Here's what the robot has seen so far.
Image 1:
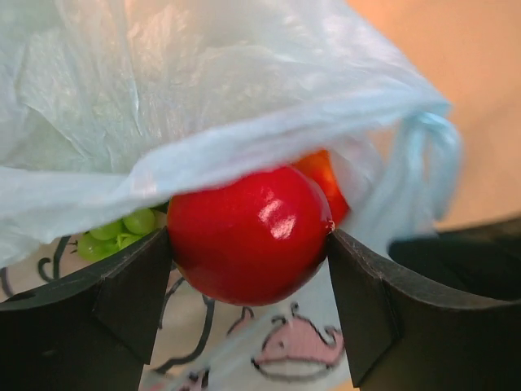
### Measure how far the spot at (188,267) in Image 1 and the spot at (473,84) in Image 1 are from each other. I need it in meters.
0.335 metres

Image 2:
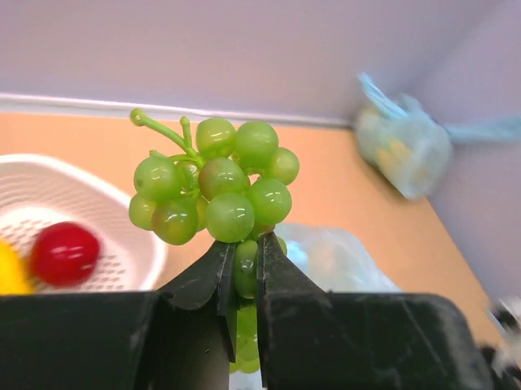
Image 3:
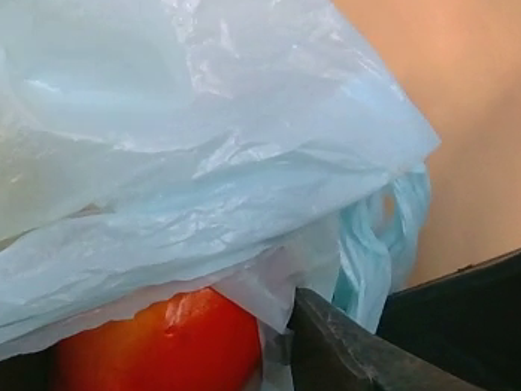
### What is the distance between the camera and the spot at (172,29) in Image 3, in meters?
0.120 metres

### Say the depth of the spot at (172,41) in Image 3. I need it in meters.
0.119 metres

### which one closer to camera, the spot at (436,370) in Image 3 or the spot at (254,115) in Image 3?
the spot at (436,370) in Image 3

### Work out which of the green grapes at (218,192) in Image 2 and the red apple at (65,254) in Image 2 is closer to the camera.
the green grapes

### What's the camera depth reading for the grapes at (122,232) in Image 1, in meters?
0.196 metres

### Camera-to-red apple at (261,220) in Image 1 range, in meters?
0.124 metres

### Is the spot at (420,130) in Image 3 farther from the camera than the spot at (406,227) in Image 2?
no

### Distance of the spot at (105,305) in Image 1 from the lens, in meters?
0.085 metres

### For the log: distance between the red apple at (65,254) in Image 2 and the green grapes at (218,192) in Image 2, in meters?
0.292 metres

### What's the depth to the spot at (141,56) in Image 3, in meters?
0.118 metres

